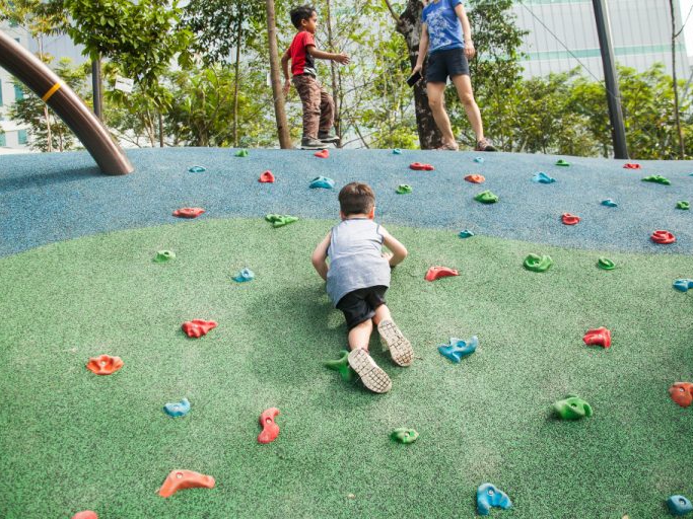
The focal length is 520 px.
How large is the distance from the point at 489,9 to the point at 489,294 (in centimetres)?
1640

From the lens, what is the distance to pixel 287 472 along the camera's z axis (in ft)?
7.24

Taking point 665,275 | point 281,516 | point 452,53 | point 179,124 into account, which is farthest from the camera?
point 179,124

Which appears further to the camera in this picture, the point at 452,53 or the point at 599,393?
the point at 452,53

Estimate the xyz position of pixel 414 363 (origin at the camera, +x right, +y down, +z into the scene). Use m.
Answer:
(0.37, 0.57, 2.82)

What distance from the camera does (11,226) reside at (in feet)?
13.5

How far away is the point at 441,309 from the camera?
10.6 ft

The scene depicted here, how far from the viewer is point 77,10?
714 centimetres

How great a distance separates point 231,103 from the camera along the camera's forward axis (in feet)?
57.4

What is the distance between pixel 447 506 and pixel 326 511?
494mm

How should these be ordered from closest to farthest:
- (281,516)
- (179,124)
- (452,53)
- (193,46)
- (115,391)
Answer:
(281,516) → (115,391) → (452,53) → (193,46) → (179,124)

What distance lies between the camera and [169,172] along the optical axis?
523 centimetres

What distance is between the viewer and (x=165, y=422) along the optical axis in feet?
7.91

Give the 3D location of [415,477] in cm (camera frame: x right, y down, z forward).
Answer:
(30, 94, 220)

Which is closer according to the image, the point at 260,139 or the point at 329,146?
the point at 329,146

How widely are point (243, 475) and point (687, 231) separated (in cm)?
401

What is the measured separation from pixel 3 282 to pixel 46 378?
3.77 ft

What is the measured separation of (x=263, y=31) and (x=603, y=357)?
1613 centimetres

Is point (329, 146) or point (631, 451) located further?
point (329, 146)

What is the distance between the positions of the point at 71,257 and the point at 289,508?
257cm

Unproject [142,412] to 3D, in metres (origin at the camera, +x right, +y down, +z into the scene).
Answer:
(-0.96, 0.72, 2.45)

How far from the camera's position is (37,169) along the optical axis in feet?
17.5

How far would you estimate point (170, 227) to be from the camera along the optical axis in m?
4.13
